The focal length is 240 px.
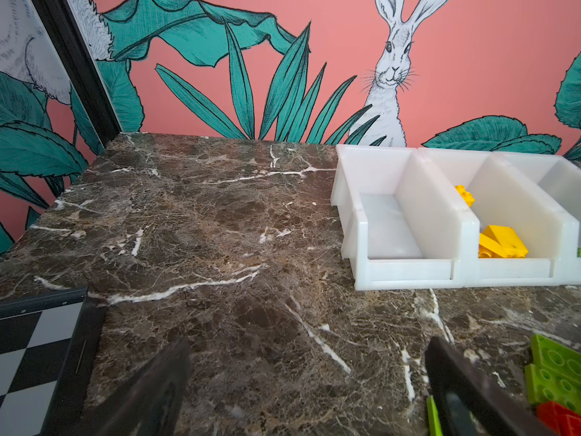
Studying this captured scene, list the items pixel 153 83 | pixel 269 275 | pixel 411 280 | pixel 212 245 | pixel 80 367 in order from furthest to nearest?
pixel 153 83 → pixel 212 245 → pixel 269 275 → pixel 411 280 → pixel 80 367

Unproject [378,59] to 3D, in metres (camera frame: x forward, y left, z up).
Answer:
(0.427, -0.159, 0.268)

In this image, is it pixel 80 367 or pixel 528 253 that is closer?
pixel 80 367

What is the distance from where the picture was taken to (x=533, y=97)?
0.47 m

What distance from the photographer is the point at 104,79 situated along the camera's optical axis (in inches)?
17.65

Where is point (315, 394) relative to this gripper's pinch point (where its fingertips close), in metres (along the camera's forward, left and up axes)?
(0.115, -0.016, -0.091)

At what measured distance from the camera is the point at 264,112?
1.601ft

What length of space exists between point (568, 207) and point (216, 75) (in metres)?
0.60

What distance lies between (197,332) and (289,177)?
251mm

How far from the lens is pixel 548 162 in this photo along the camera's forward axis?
13.96 inches

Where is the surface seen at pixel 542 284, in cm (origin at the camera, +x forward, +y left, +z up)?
(25.9, -28.1, -7.0)

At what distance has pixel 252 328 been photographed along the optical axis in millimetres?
245

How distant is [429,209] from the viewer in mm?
296

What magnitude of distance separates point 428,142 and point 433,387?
560 millimetres

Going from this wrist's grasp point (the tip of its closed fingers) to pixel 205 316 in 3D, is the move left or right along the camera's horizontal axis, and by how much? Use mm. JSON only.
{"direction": "left", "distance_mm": 88}

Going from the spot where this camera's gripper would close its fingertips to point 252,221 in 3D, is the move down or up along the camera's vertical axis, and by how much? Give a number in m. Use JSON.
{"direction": "up", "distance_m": 0.044}

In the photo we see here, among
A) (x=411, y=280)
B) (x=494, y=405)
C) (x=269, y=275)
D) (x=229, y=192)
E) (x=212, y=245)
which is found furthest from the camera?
(x=229, y=192)

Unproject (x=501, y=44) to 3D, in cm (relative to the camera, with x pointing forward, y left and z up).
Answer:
(40.9, -38.0, 29.1)

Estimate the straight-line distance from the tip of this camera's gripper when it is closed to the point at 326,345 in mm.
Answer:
158

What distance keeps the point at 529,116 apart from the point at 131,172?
783mm

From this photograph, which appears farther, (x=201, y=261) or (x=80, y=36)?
(x=80, y=36)

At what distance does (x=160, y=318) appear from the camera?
249 mm

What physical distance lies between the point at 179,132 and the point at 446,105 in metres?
0.55

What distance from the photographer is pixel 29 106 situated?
1.182 feet

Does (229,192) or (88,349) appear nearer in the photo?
(88,349)

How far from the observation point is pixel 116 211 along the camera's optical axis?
0.34 metres

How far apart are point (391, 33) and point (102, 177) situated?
51.5 centimetres
